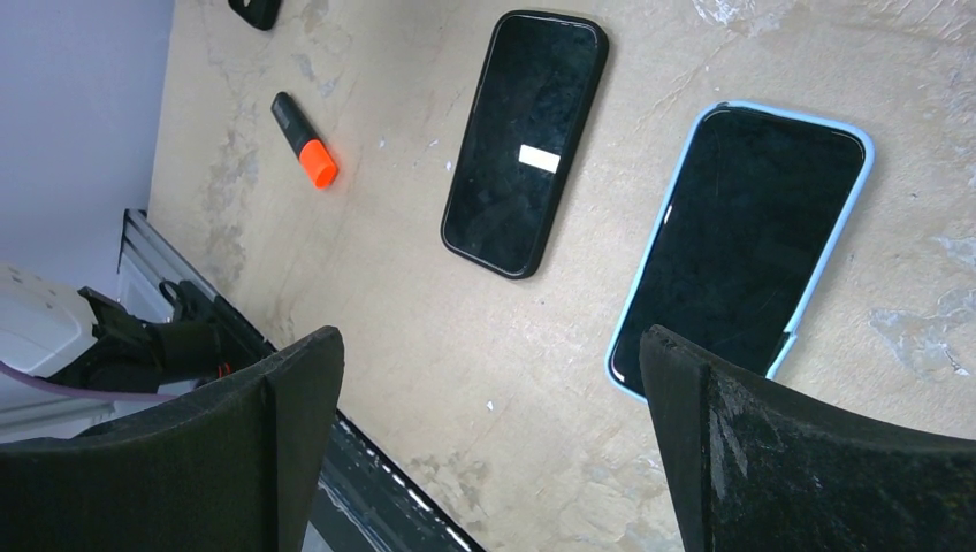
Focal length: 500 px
Query: How far forward until the jaws are level with the orange marker @ (317, 161) in centimetres? No need to be exact. Tell me briefly.
Result: 25 centimetres more.
Query: Determine whether the gripper is lined up with the black phone @ (547, 48) to a tolerance of 1 centimetre. True or false?
Result: false
Query: How far ahead of your fingertips is the black phone @ (547, 48), counting only the way the gripper faces in centimetres? No need to be exact. Tell me briefly.
Result: Approx. 20 centimetres.
Query: what sideways move puts the gripper in line with the orange marker @ (317, 161) in centimetres? No need to be exact. Tell me briefly.
Result: Something like 14 centimetres left.
